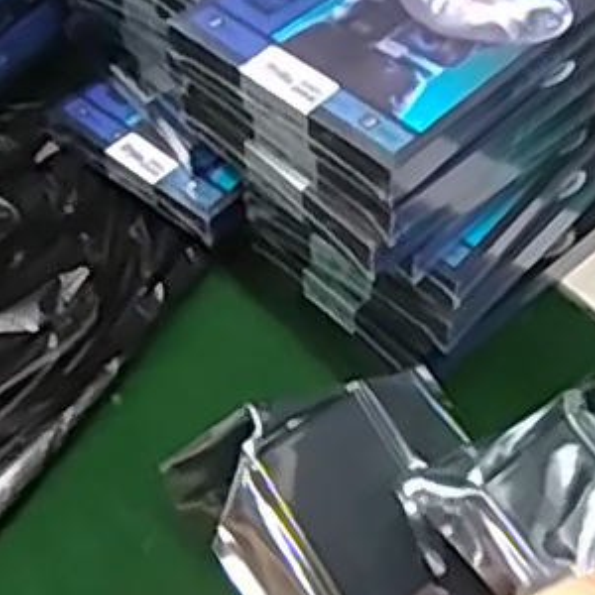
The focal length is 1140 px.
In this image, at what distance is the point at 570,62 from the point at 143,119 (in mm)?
192

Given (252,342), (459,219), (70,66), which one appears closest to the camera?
(459,219)

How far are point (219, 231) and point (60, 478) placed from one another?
0.365 feet

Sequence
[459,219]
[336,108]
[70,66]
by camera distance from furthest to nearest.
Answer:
[70,66], [459,219], [336,108]

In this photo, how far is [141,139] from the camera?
0.47 m

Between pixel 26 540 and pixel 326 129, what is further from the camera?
pixel 26 540

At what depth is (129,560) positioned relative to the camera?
0.40m

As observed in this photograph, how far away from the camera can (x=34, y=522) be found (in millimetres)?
397

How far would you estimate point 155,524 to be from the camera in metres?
0.40

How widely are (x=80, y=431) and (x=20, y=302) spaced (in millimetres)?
63

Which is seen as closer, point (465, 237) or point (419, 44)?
point (419, 44)

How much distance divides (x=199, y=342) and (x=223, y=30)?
134mm

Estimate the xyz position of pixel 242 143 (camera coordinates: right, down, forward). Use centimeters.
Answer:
(-1.8, -5.1, 37.5)

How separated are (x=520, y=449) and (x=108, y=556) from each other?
0.14 meters

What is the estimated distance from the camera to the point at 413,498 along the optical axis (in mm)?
359

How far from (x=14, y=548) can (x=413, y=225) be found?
17.0 cm

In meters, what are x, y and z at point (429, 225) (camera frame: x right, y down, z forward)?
(0.041, -0.023, 0.352)

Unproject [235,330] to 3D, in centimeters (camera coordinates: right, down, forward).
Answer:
(-2.4, 1.2, 45.1)

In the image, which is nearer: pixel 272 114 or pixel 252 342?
pixel 272 114

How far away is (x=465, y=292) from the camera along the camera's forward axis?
384 millimetres

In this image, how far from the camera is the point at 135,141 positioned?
1.554ft

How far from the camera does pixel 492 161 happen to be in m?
0.35

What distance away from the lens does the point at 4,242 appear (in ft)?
1.54
